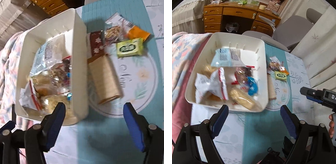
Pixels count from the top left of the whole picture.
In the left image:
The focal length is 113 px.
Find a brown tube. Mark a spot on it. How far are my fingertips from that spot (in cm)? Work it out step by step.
Where the fingertips would meet: pixel (95, 106), depth ≈ 12.9 cm
Brown tube: pixel (105, 76), depth ≈ 28.0 cm
Forward = object depth - fingertip depth = 28.0 - 12.9 = 15.1 cm
Right of the fingertips ≈ 2.7 cm
Down from the fingertips ≈ -3.2 cm
Distance = √(forward² + right² + down²) = √(15.1² + 2.7² + (-3.2)²) = 15.7 cm
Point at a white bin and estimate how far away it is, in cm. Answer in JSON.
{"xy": [80, 50], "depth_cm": 28.2}
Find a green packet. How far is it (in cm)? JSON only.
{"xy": [128, 48], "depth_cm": 26.1}
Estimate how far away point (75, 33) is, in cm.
26.5
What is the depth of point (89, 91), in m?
0.304
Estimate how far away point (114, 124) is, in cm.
25.8
